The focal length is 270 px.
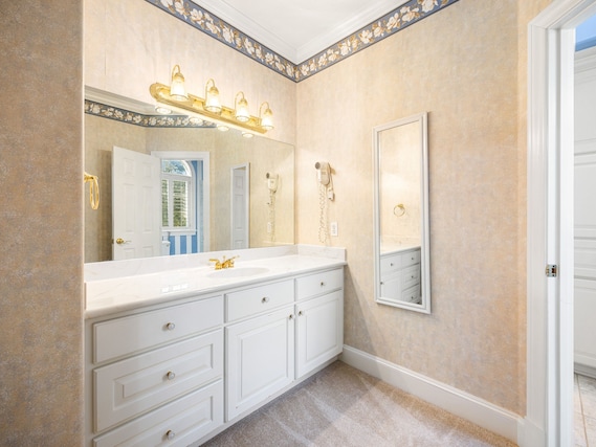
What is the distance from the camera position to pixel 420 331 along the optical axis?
5.96 ft

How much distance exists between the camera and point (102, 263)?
1529 millimetres

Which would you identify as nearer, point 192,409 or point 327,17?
point 192,409

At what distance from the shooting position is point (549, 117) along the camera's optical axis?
4.03 ft

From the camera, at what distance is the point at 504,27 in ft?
4.74

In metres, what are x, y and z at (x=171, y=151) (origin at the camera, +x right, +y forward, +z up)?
(-0.85, 1.84, 0.49)

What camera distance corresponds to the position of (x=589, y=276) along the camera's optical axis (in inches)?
77.0

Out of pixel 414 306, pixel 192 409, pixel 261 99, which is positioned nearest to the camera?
pixel 192 409

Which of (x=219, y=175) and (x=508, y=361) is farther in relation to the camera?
(x=219, y=175)

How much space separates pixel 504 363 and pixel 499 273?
49 centimetres

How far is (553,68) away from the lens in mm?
1224

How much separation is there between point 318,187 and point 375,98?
830 mm

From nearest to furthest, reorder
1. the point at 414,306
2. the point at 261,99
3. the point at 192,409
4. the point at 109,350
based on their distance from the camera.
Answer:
the point at 109,350 → the point at 192,409 → the point at 414,306 → the point at 261,99

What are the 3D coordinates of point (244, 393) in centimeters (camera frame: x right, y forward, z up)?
(-30, 152, -95)

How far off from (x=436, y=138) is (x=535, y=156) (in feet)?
1.83

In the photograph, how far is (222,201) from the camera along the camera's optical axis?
2089 mm

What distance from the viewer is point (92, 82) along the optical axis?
1478 millimetres

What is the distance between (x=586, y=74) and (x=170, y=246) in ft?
10.5

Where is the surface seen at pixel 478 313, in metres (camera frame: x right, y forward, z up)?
(1.05, 1.57, -0.53)

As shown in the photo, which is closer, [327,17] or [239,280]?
[239,280]

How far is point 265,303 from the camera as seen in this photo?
64.5 inches

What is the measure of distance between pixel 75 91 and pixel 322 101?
191 centimetres

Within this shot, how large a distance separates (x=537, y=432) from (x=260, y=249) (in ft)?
6.48
